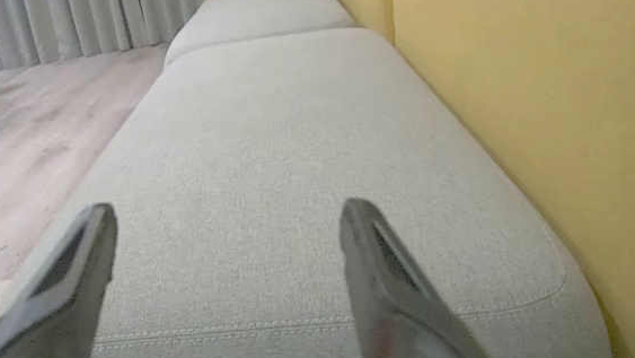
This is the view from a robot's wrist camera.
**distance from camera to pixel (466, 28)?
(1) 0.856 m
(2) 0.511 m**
1

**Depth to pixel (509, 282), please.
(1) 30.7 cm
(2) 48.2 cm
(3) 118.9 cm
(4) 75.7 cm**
2

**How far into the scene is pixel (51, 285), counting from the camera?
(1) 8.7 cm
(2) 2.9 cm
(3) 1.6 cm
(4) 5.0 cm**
1

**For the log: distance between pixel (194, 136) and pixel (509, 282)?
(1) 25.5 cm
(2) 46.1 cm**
2

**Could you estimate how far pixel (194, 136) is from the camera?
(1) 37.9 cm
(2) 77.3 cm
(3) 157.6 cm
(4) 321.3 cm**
2

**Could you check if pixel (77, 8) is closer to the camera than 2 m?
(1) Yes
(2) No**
2

